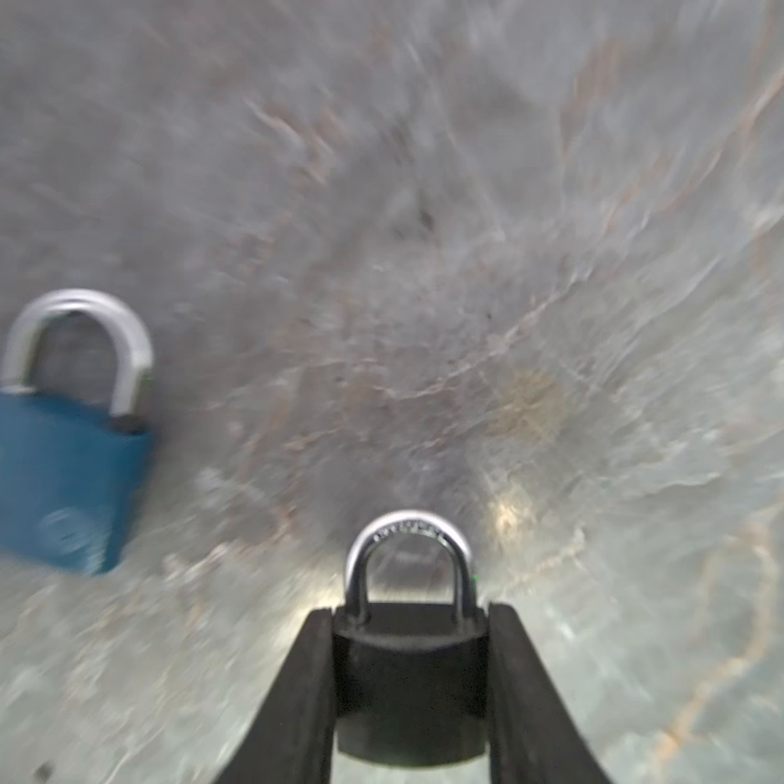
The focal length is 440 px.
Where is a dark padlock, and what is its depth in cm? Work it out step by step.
Location: (408, 651)
Edges: (334, 638), (487, 638)
Size in the image = 487 - 334 = 153 px
Real size ≈ 2.9 cm
Depth = focal length * real size / size in the image = 440 * 2.9 / 153 = 8.3 cm
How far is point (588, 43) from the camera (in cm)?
10.4
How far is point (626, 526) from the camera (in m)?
0.120
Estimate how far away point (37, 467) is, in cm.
10.1
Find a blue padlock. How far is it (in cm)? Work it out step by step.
Location: (60, 464)
Edges: (39, 561), (93, 291)
Size in the image = sqrt((93 - 39)^2 + (561 - 291)^2) = 275 px
Real size ≈ 6.1 cm
Depth = focal length * real size / size in the image = 440 * 6.1 / 275 = 9.8 cm
